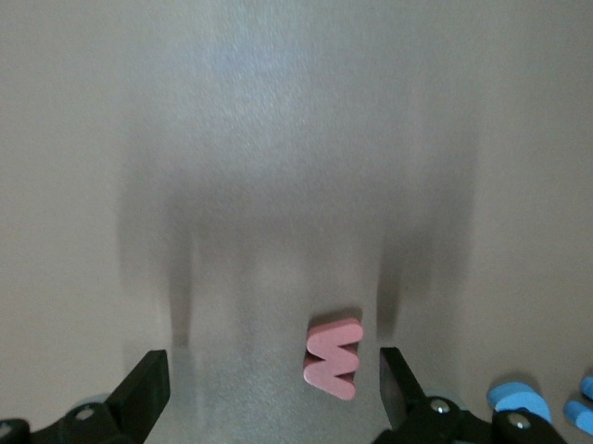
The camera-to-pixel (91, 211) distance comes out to 15.9 cm.
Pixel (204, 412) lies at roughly 17.0 cm from the camera.
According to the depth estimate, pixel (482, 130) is 15.5 cm from the camera.
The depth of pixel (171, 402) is 17.0 cm.
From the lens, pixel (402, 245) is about 16.1 cm away.
